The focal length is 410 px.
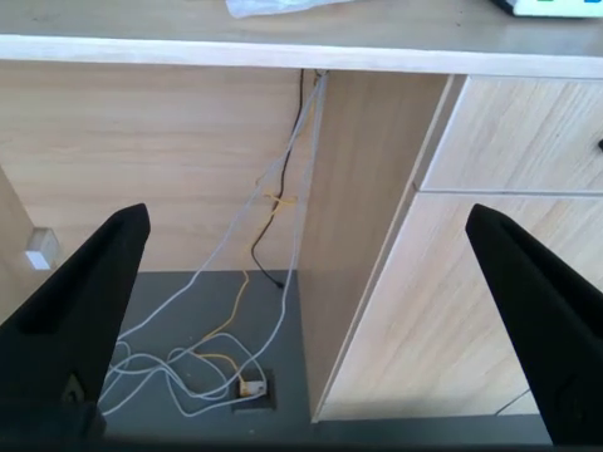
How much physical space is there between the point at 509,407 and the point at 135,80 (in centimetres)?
109.7

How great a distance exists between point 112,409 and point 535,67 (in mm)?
1151

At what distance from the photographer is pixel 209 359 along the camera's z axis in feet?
3.791

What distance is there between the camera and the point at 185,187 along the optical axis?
1.076 metres

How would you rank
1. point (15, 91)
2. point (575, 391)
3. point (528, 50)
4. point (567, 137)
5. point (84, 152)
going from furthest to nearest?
point (84, 152) → point (15, 91) → point (567, 137) → point (528, 50) → point (575, 391)

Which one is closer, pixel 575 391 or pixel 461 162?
pixel 575 391

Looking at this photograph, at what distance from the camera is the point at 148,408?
1.072 m

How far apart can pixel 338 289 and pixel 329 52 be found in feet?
1.735

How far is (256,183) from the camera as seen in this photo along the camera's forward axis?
1.082 metres

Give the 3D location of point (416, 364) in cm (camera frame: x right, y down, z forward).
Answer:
(20.8, 25.1, 77.5)

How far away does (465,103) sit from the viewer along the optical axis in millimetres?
362

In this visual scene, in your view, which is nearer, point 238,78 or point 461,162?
point 461,162

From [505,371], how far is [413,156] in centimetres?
58.6

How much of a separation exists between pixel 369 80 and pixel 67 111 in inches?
26.38

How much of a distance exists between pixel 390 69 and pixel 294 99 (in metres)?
0.616

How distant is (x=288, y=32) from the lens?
1.059ft

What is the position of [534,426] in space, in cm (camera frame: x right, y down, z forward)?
(55.1, 47.5, 102.7)

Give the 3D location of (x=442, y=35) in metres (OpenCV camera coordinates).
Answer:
(0.112, -0.151, 0.344)

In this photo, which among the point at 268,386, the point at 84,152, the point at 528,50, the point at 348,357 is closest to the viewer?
the point at 528,50

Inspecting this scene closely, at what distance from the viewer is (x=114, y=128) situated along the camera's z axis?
937 mm

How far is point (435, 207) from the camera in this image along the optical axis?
1.502 ft

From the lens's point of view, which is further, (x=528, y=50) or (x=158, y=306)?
(x=158, y=306)

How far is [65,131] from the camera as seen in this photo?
3.061ft
